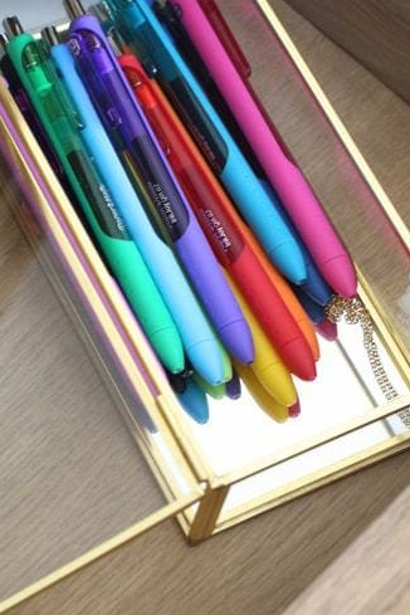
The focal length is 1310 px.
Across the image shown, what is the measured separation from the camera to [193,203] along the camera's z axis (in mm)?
501

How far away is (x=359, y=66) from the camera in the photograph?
23.0 inches

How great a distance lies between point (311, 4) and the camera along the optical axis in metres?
0.59

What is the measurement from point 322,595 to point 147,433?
3.9 inches

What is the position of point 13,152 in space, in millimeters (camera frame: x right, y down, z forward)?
(-72, -58, 490)

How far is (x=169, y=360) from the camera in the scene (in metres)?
0.46

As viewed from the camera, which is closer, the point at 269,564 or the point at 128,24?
the point at 269,564

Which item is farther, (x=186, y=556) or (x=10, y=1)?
(x=10, y=1)

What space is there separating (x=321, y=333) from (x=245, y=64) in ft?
0.40

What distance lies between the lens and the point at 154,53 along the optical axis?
0.54 metres

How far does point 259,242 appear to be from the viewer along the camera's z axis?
1.65 ft

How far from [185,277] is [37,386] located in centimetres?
7

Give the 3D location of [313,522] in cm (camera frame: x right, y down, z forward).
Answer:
(4, 8, 47)

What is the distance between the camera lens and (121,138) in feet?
1.66

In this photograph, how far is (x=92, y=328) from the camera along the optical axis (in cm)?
46

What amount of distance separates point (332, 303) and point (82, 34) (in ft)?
0.49

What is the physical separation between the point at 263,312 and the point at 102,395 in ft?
0.23

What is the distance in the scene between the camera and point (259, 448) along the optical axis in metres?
0.45

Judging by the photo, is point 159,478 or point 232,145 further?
point 232,145

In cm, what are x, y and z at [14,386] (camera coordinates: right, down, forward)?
(-7, 3, 47)
